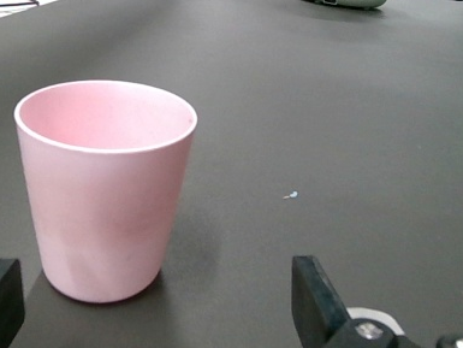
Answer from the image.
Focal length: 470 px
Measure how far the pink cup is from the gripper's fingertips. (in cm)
3.8 cm.
